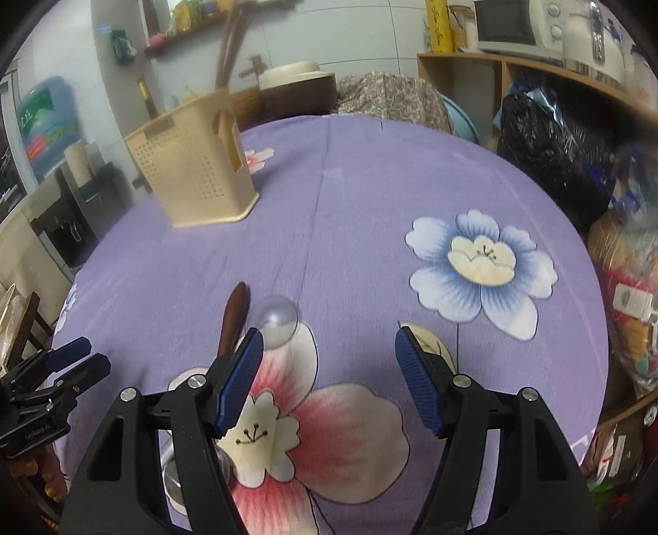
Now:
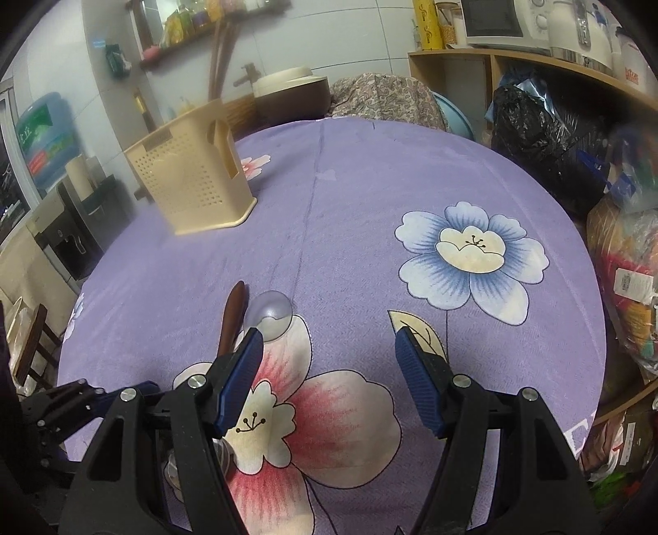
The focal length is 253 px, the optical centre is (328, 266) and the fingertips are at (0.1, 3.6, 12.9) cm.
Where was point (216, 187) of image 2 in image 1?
[219, 180]
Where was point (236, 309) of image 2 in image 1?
[237, 311]
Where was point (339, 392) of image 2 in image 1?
[345, 406]
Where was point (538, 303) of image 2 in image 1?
[546, 318]
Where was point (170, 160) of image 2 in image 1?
[172, 149]
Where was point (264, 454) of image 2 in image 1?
[266, 467]
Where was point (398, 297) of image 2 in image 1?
[409, 307]
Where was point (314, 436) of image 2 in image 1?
[319, 451]
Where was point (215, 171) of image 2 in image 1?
[218, 163]
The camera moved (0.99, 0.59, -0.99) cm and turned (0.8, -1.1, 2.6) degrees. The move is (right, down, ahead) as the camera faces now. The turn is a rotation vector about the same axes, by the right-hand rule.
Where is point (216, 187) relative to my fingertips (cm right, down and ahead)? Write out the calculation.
Same point in image 1: (219, 180)
Lens distortion: too large to triangulate
Estimated depth ~ 26.1 cm
Right of the camera ~ -12.9 cm
Down from the camera ~ -9.0 cm
Offset = (right, down, depth) - fingertips = (-12.9, -9.0, 26.1) - (0.1, 3.6, 12.9) = (-13.0, -12.6, 13.2) cm
Between the fingers? no
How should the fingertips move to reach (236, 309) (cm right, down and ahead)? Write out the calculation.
Same point in image 1: (237, 311)
Lens distortion: small
With the camera's turn undone = (237, 311) rotated by (-0.8, 1.1, -2.6) degrees = (244, 318)
Parallax in y = 318 - 309 = 9 px, too small to triangulate
Estimated depth ~ 18.9 cm
Right of the camera ~ -7.3 cm
Down from the camera ~ 3.4 cm
Offset = (right, down, depth) - fingertips = (-7.3, 3.4, 18.9) - (0.1, 3.6, 12.9) = (-7.4, -0.2, 6.0) cm
Between the fingers? no
